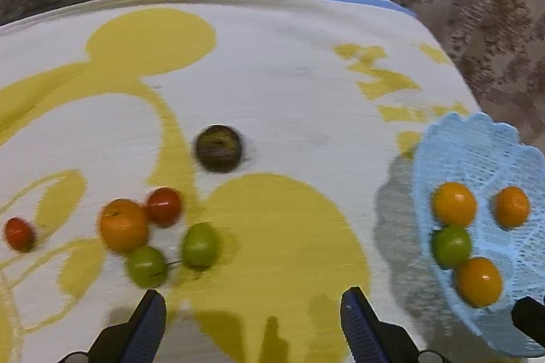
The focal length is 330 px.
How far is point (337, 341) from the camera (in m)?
0.214
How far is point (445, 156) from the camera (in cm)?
25.9
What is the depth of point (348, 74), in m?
0.315
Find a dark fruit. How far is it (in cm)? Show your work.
Position in the image: (217, 148)
Edge pixels: (193, 149), (243, 149)
Span in pixels = 243 - 193 = 50 px
Physical span: about 3.9 cm
Depth = focal length * physical span / span in pixels = 330 * 3.9 / 50 = 25.7 cm
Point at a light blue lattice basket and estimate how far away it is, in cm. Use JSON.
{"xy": [534, 186], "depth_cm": 24.8}
